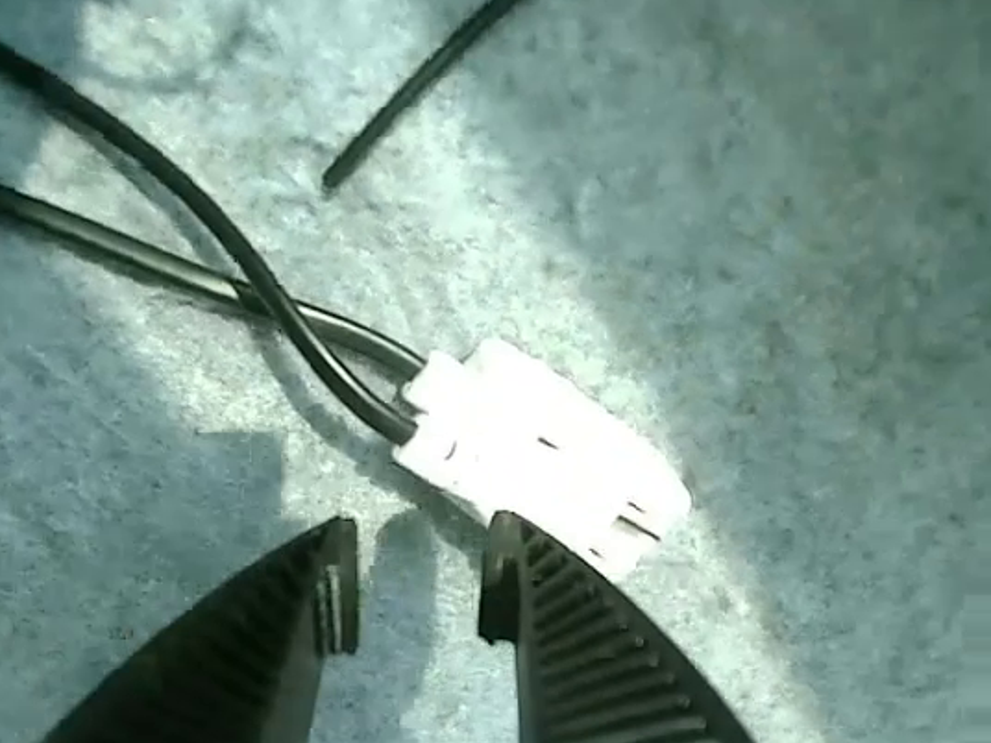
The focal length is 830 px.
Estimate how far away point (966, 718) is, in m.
0.208
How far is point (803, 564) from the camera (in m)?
0.189
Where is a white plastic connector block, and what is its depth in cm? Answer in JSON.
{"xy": [513, 438], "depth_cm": 15.9}
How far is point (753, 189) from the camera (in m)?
0.159
